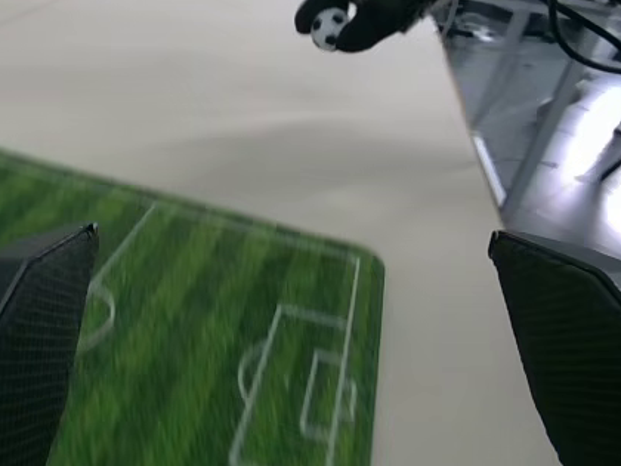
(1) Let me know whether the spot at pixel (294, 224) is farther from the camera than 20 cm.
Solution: yes
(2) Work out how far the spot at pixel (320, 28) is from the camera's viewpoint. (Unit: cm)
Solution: 38.0
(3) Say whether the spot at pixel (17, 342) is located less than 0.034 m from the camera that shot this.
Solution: no
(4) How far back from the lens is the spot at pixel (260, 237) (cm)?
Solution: 28.8
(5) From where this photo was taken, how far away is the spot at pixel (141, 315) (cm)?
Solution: 22.6
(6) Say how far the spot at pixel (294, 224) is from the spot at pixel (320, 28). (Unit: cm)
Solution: 14.8
